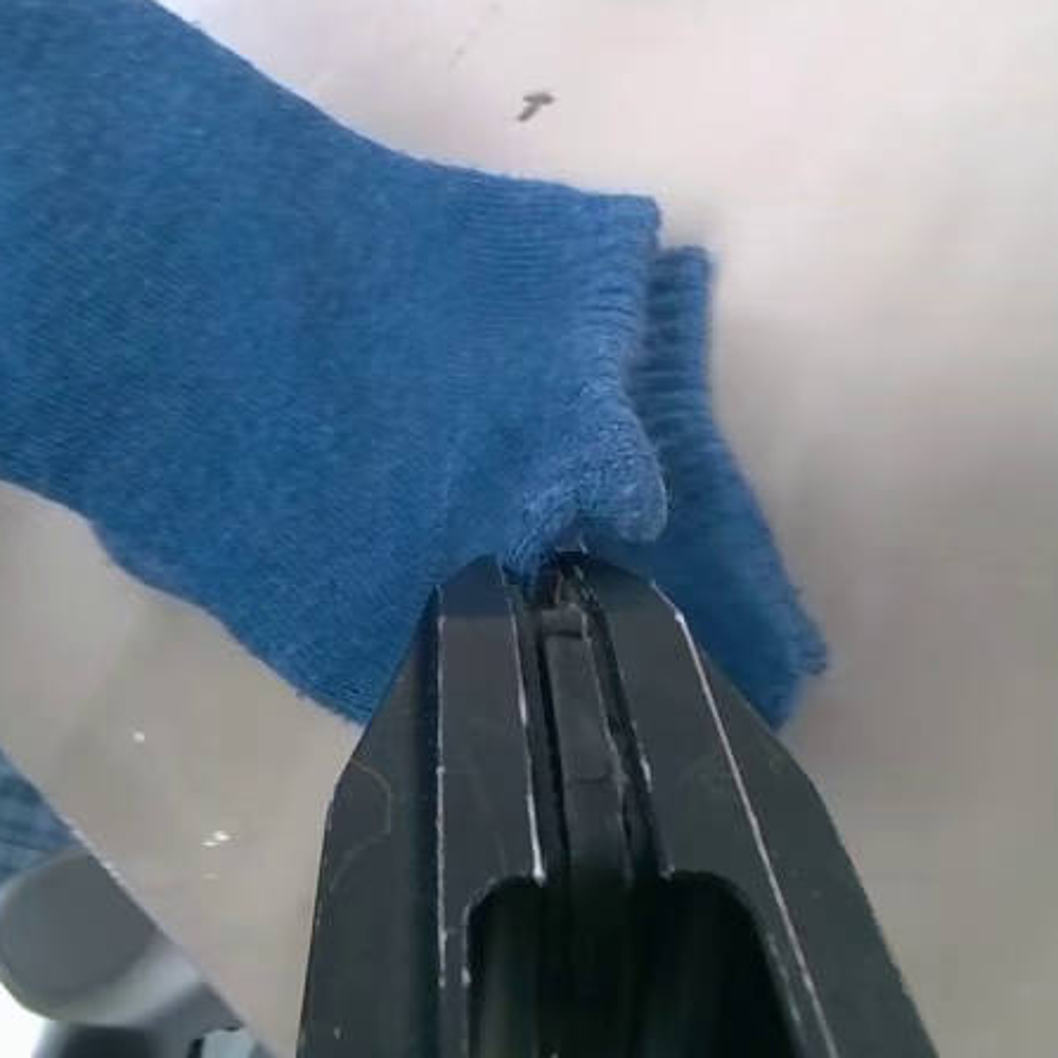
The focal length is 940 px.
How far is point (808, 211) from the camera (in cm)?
15.3
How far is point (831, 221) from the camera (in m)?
0.151
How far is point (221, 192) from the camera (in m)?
0.130
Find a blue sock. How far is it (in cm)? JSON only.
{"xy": [318, 365], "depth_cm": 12.9}
